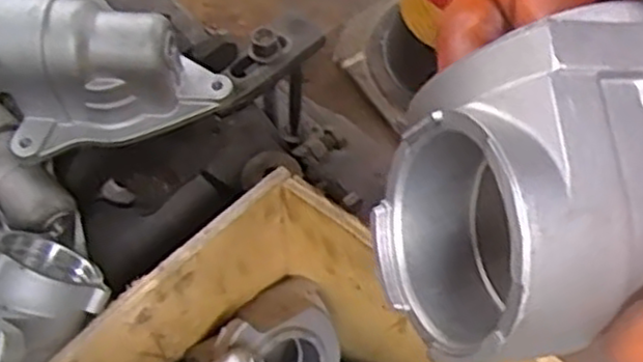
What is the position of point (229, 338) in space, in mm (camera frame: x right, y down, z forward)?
(-67, 114, 551)

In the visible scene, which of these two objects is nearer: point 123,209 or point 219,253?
point 219,253

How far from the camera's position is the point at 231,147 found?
2.188 ft

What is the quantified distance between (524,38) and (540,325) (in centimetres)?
7.7

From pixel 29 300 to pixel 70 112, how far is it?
0.16 meters

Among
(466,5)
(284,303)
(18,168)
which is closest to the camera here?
(466,5)

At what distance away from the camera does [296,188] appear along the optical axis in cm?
52.6

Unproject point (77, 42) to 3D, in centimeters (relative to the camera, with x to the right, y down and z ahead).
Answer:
(-17.1, -9.7, 51.7)

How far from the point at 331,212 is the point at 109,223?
0.24 metres

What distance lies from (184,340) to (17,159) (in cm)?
18.9

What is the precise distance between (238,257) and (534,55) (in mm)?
396

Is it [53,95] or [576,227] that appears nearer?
[576,227]

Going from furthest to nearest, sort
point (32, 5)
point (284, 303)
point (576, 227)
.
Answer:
point (284, 303) → point (32, 5) → point (576, 227)

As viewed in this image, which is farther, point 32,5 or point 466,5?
point 32,5

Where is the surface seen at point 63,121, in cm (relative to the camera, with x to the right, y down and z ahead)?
(-19.5, -4.5, 56.2)

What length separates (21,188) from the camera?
566 millimetres

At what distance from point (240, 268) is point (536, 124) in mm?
410

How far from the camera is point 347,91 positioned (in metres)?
1.13

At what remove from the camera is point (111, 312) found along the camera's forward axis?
1.573 feet

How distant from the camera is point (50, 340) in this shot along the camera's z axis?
18.21 inches

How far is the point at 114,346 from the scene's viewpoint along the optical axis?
0.50 m

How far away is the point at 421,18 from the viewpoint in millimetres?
1012

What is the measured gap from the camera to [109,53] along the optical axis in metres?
0.52
